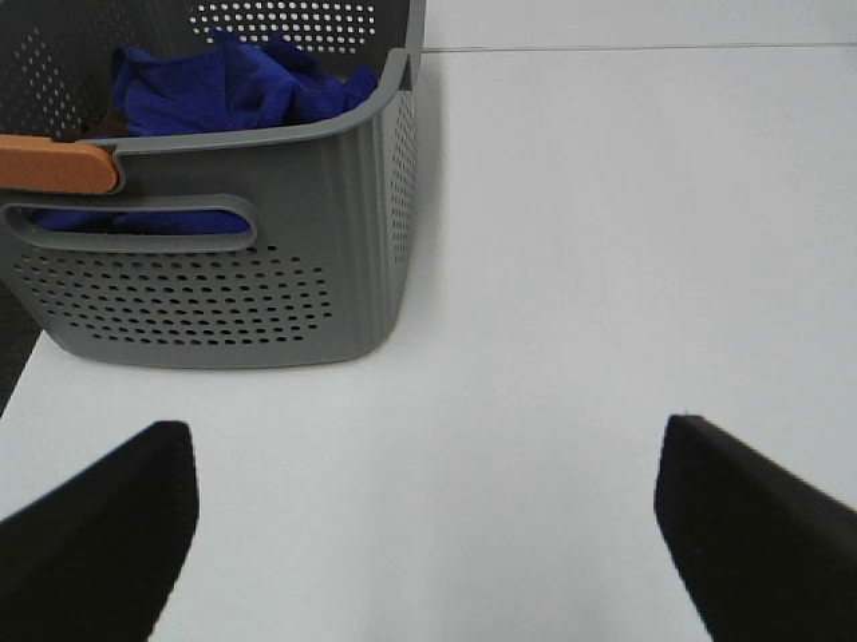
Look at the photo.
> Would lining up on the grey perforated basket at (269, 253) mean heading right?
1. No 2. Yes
1
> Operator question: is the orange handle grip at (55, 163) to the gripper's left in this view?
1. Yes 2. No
1
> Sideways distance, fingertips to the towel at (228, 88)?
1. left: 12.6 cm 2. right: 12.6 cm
1
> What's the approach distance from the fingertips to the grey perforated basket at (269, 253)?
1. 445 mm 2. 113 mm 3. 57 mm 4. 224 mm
4
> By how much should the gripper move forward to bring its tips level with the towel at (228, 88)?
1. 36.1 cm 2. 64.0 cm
1
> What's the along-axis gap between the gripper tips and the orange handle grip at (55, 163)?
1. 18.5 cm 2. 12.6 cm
1
